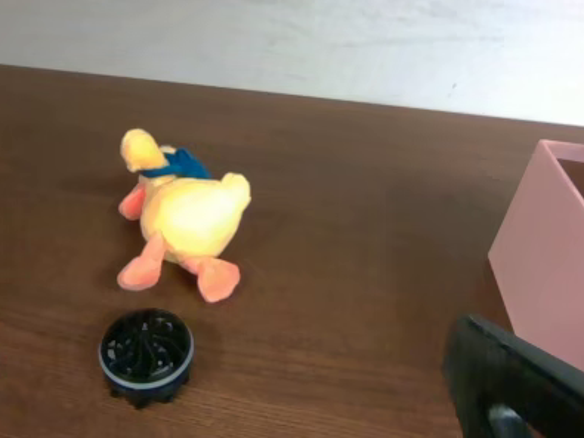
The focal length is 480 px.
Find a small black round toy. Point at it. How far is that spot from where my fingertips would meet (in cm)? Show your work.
Where the fingertips would meet: pixel (217, 343), depth ≈ 9.5 cm
Small black round toy: pixel (147, 348), depth ≈ 26.0 cm
Ahead = object depth - fingertip depth = 26.0 - 9.5 = 16.5 cm
Right of the fingertips ≈ -4.0 cm
Down from the fingertips ≈ 6.1 cm
Straight-line distance = sqrt(ahead^2 + right^2 + down^2) = sqrt(16.5^2 + (-4.0)^2 + 6.1^2) = 18.0 cm
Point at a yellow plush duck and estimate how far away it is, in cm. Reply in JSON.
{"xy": [185, 206], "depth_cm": 32.3}
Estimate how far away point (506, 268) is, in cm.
33.2
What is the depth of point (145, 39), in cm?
61.6
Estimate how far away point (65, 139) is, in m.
0.503
